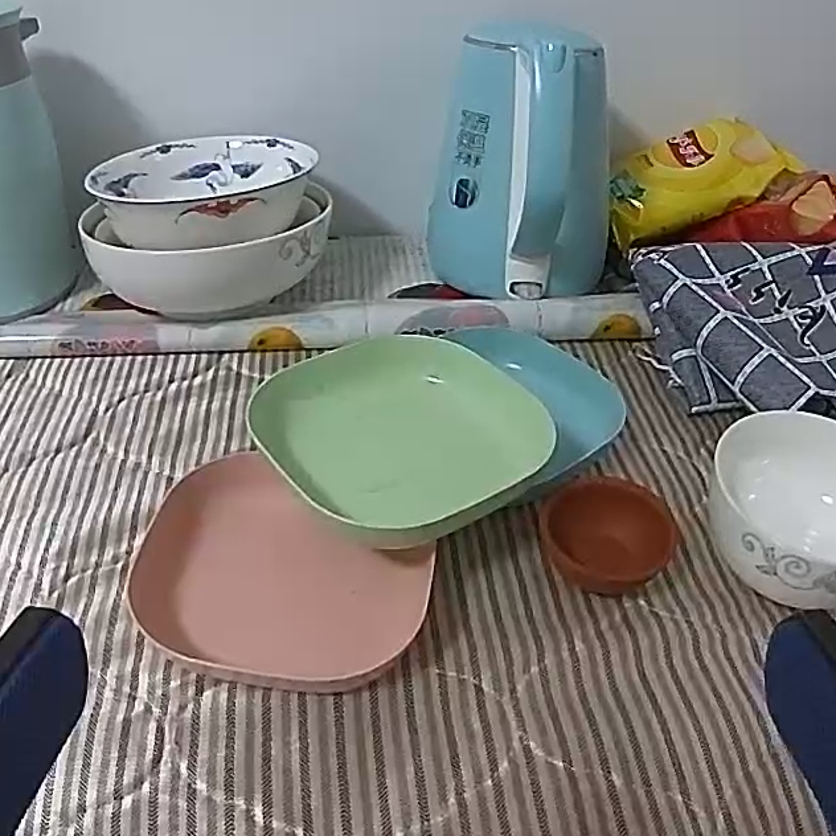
Where along the depth axis is the white bowl at pixel <812, 512>, counting from the camera? (in centimeters) No need to be exact.

42 cm

Before I pick it up, is the kettle at pixel <519, 220> wider than 23 cm?

no

So how far is the small brown bowl at pixel <607, 536> from the pink plate at pixel <240, 584>? (in centimeters) No need to be exact.

19 cm

